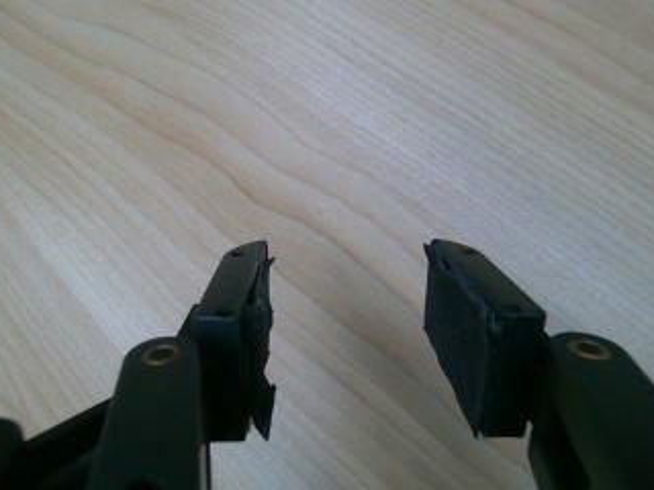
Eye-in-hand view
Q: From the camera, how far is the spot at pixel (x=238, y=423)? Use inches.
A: It's roughly 2.9 inches from the lens.
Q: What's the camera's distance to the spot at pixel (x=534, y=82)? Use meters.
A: Estimated at 0.158 meters.
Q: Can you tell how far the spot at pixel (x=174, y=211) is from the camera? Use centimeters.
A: Approximately 16.0 centimeters.
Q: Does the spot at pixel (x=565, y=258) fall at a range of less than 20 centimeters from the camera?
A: Yes
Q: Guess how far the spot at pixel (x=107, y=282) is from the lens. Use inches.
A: It's about 6.1 inches away.
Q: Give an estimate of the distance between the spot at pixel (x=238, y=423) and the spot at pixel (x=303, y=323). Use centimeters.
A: 7.2 centimeters
